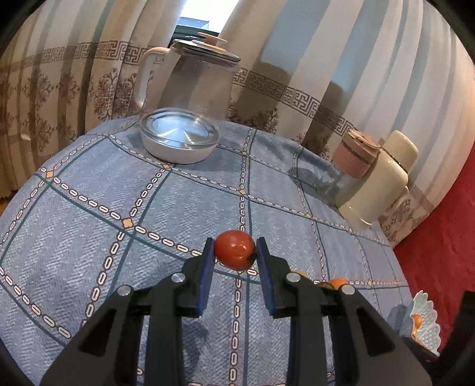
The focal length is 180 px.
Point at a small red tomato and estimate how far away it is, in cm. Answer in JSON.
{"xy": [234, 248], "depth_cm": 11.3}
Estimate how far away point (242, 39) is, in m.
0.30
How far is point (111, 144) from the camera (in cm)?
23.0
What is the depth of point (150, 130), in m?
0.27
